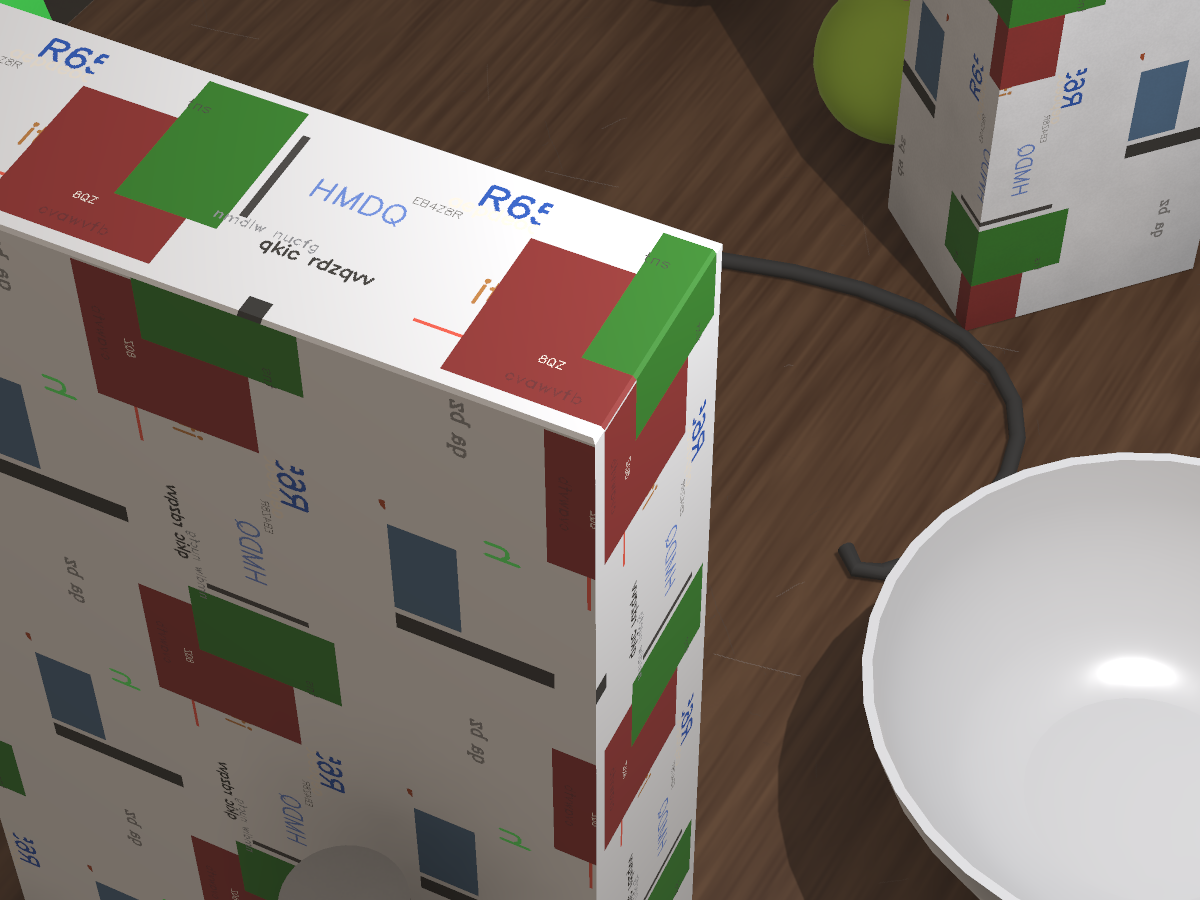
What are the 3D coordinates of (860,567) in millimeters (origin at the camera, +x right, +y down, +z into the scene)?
(83, 37, 870)

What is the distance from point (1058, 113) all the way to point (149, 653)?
38.0 centimetres

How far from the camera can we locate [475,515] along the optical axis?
541mm

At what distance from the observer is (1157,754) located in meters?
0.82

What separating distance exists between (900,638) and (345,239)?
312 millimetres

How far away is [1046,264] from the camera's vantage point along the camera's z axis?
0.93m

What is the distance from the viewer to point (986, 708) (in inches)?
32.59

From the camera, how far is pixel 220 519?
0.58 m

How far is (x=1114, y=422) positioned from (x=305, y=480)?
427mm

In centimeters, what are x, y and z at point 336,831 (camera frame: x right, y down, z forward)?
(-6.4, 9.2, 66.2)

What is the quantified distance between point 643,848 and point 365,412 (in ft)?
0.56

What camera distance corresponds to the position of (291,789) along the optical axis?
65.7cm

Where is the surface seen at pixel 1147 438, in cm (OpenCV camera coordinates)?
(18.3, -0.4, 91.2)

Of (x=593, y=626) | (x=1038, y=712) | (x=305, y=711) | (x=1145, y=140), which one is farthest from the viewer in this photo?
(x=1145, y=140)

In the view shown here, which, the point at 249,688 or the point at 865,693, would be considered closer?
the point at 249,688

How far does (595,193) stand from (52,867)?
34.9 cm

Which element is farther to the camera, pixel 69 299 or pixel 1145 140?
pixel 1145 140

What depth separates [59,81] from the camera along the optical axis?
1.877 ft

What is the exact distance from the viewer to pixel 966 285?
930mm

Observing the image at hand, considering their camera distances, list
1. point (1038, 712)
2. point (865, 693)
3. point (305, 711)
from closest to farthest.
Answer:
1. point (305, 711)
2. point (865, 693)
3. point (1038, 712)

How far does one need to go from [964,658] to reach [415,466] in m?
0.33

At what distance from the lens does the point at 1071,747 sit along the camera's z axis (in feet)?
2.71
